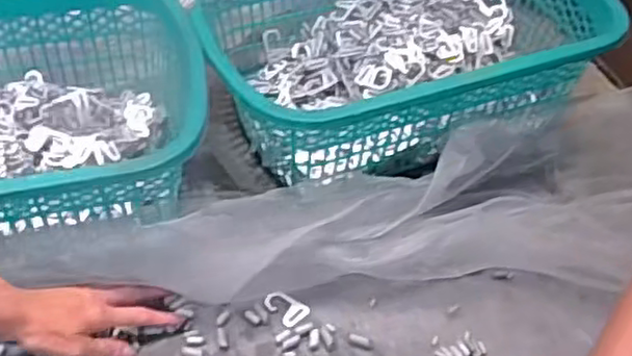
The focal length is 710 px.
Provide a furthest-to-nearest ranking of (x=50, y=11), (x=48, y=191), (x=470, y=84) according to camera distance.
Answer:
(x=50, y=11) > (x=470, y=84) > (x=48, y=191)

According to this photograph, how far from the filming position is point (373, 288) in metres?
0.716

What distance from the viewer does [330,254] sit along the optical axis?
69.7 cm

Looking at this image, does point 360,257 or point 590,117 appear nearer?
point 360,257

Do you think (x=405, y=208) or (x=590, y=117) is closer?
(x=405, y=208)

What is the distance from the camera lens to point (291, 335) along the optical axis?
67.6 cm

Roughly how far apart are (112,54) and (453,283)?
495 millimetres

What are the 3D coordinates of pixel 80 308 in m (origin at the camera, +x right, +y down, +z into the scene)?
(-0.210, 0.116, 0.622)

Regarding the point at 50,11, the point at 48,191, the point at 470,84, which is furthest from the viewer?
the point at 50,11

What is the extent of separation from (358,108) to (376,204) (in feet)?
0.329

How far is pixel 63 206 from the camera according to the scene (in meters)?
0.648

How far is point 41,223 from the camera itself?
0.668 metres

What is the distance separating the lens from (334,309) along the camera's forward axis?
0.706 meters

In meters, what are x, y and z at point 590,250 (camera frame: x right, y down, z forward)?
(0.273, 0.073, 0.726)

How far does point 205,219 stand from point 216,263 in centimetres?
4.3

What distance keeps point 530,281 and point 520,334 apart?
6.0cm

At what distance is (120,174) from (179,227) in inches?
2.83

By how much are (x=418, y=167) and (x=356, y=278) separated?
169 mm

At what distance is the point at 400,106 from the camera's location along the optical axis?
2.419 feet

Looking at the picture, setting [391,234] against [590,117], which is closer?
[391,234]

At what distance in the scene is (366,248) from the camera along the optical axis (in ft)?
2.264

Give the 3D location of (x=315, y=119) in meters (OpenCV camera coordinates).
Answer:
(-0.001, -0.057, 0.704)

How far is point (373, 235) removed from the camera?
0.688 meters
